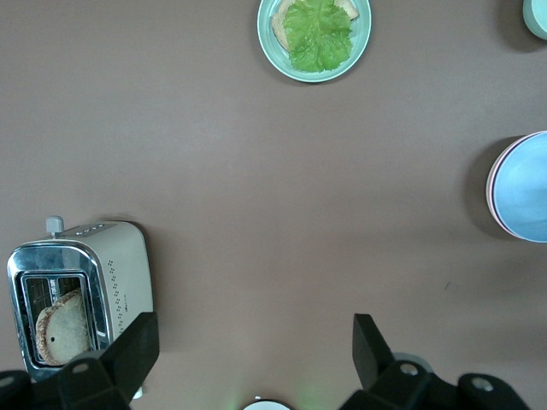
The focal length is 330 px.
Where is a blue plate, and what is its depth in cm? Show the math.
Location: (519, 177)
Edge pixels: (517, 140), (517, 237)
Size in pixels = 237 - 140 = 97 px
Physical size ≈ 17.1 cm
Distance = focal length × physical size / size in pixels = 330 × 17.1 / 97 = 58.2 cm
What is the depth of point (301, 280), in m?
0.672
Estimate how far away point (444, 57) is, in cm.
59.2
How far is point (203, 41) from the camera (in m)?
0.608
